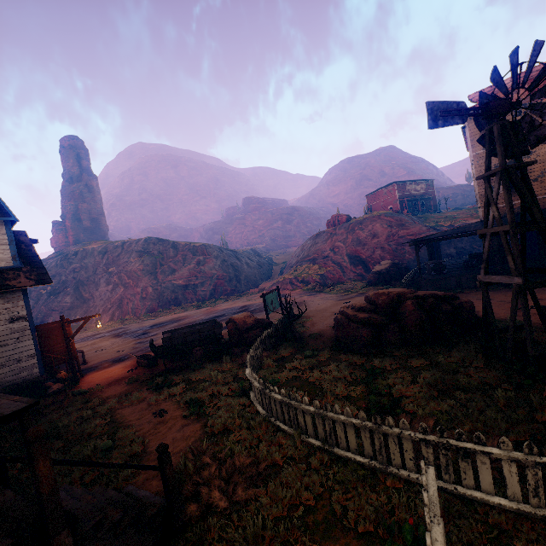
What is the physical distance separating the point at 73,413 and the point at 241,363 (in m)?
6.17

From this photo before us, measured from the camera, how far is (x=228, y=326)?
518 inches

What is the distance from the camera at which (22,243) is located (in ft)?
43.0

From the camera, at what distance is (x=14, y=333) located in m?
11.6

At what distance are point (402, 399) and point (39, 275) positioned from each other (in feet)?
48.8

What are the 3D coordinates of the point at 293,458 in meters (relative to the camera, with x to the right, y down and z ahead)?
(0.41, 3.81, 5.61)

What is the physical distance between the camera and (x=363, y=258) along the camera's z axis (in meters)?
34.8

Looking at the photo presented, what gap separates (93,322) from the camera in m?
37.8

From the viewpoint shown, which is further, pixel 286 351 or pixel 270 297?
pixel 270 297

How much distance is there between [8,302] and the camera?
11.5 m

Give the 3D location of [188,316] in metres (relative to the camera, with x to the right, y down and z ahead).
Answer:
(-9.25, 4.74, 30.05)

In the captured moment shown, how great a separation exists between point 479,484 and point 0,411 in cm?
765

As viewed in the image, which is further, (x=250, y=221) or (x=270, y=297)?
(x=250, y=221)

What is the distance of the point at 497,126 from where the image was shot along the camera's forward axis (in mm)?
7395

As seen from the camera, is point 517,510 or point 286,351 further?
point 286,351

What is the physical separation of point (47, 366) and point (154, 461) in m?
10.9

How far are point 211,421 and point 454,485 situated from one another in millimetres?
5424

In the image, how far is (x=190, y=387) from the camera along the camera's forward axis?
10109 mm

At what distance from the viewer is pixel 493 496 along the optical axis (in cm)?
388

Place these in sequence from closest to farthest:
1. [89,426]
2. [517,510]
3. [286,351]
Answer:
1. [517,510]
2. [89,426]
3. [286,351]

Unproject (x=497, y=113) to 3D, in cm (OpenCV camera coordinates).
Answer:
(611, -435, 743)

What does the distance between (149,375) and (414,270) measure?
23647 mm

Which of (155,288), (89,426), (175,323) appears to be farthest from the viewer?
(155,288)
